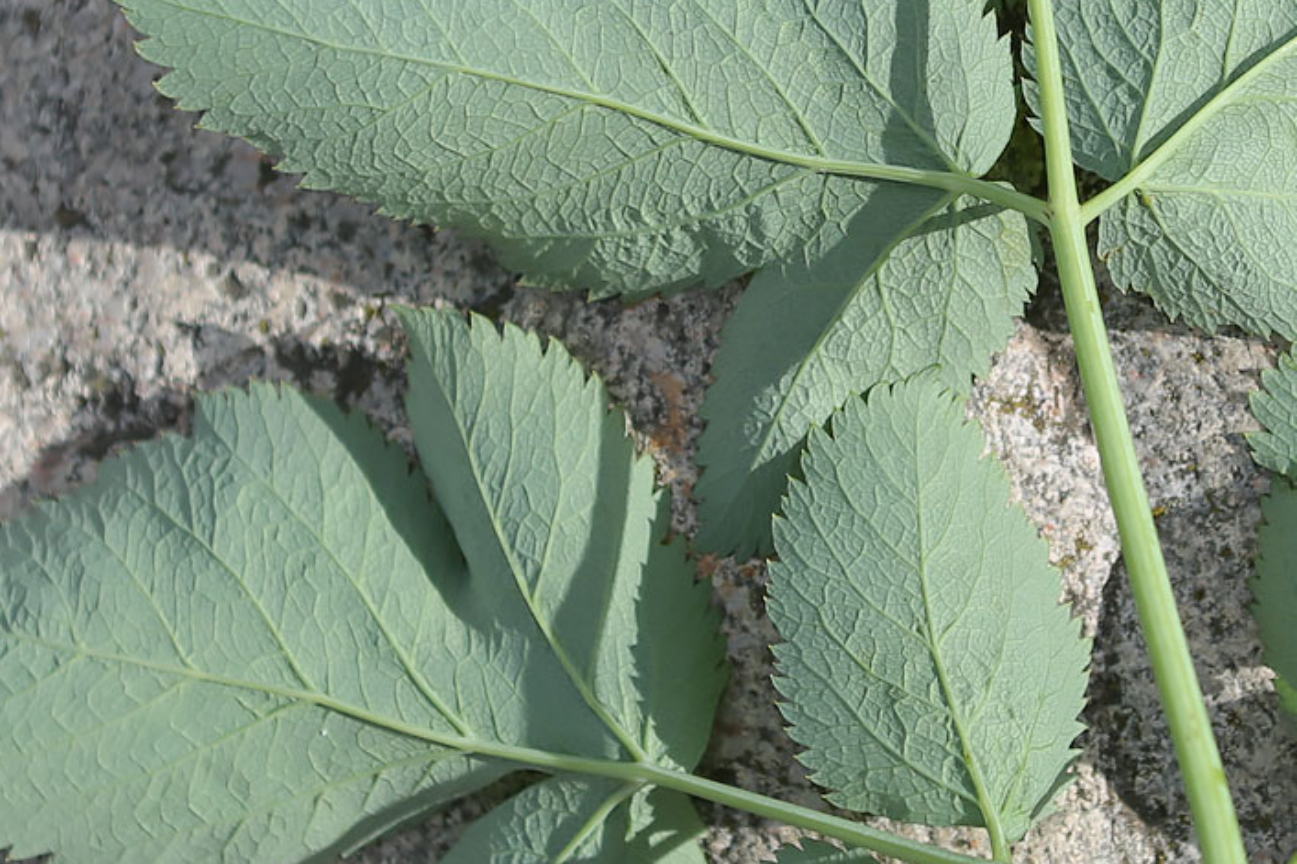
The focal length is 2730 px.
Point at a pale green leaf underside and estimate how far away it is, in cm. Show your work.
Location: (589, 66)
Endpoints: (142, 35), (1006, 98)
Apparent size = √((1006 - 142)² + (98 - 35)²) = 866 px
Physical size ≈ 9.4 cm
Depth = focal length × physical size / apparent size = 2730 × 9.4 / 866 = 29.6 cm
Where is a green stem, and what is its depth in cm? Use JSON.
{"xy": [1147, 549], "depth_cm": 30.0}
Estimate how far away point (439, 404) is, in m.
0.31
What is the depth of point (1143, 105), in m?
0.31
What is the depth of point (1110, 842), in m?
0.32
